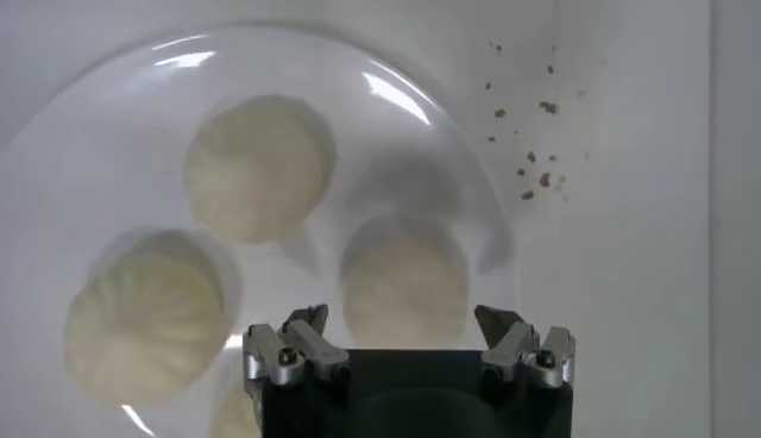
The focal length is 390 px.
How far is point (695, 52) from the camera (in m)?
0.315
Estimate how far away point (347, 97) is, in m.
0.249
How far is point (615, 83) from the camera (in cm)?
30.1
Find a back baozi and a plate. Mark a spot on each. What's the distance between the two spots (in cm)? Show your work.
Back baozi: pixel (404, 279), depth ≈ 26.4 cm
Plate: pixel (392, 125), depth ≈ 25.3 cm
Difference across the image ≈ 10.2 cm
Depth difference = 26.4 - 25.3 = 1.1 cm
Straight-line distance = √(difference across the image² + depth difference²) = √(10.2² + 1.1²) = 10.3 cm
